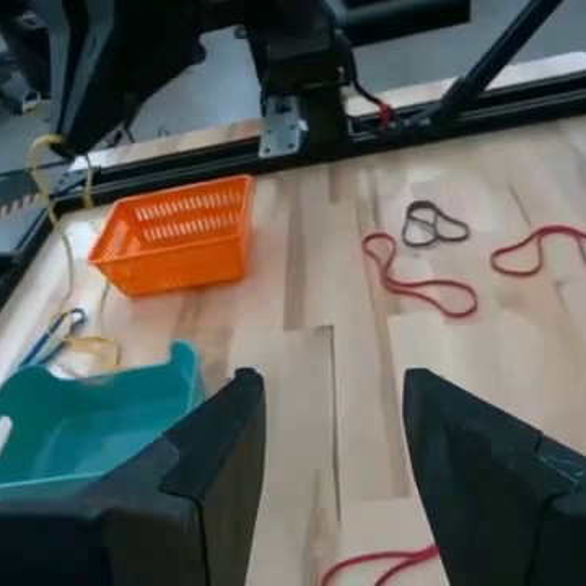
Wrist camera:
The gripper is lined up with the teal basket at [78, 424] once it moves 0.174 metres left and 0.177 metres down.
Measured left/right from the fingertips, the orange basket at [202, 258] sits 0.090 metres left.
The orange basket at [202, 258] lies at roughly 0.483 metres from the camera.
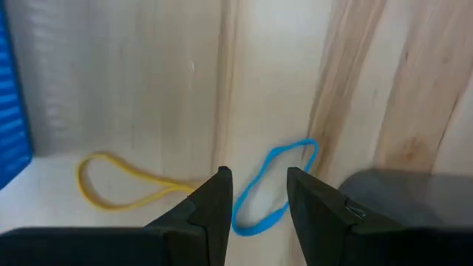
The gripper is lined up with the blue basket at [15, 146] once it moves 0.132 metres left and 0.005 metres up.
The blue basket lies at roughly 0.129 metres from the camera.
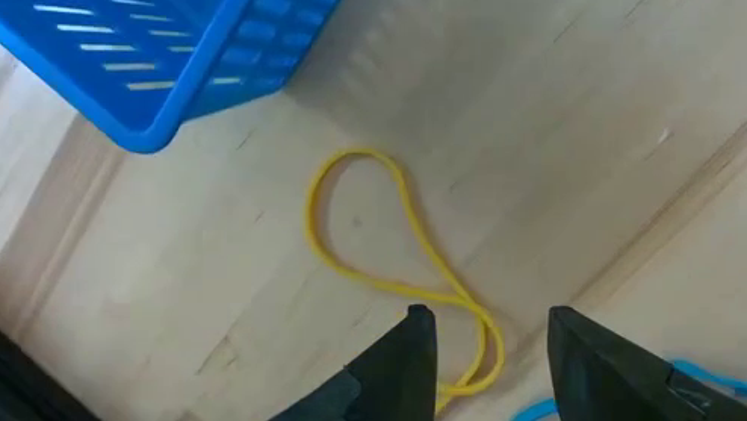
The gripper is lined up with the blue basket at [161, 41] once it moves 0.089 metres left and 0.061 metres up.
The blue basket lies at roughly 0.133 metres from the camera.
